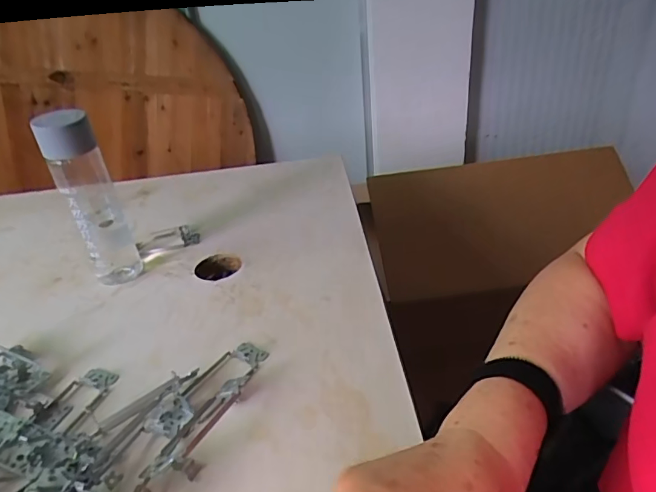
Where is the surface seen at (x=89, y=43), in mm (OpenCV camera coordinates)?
(-666, -566, 1297)

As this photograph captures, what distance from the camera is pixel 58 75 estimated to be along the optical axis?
123.7cm

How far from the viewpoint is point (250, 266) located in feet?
1.901

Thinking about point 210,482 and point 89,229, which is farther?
point 89,229

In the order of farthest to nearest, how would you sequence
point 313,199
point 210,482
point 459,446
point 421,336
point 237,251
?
point 421,336, point 313,199, point 237,251, point 210,482, point 459,446

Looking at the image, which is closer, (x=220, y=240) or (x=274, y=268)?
(x=274, y=268)

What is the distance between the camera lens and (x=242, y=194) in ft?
2.518

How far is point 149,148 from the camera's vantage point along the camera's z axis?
1.432 metres

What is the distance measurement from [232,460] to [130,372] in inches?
5.89

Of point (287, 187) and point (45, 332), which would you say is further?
point (287, 187)

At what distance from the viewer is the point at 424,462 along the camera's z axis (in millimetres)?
249

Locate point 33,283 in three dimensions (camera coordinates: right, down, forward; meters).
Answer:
(-0.377, 0.048, 0.595)

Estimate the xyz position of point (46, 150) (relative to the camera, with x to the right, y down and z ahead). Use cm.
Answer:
(-29.4, -9.9, 48.4)

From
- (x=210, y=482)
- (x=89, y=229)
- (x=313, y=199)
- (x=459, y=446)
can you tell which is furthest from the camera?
(x=313, y=199)

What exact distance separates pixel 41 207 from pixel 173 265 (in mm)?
337

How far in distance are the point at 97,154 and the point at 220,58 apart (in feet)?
3.251

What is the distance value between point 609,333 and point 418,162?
139.8cm

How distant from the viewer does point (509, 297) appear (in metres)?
0.994

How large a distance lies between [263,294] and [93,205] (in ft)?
0.787

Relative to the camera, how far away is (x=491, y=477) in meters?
0.239

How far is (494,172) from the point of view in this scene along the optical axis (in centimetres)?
105.1

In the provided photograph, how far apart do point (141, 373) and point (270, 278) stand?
175 mm

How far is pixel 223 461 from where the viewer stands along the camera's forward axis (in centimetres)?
35.7
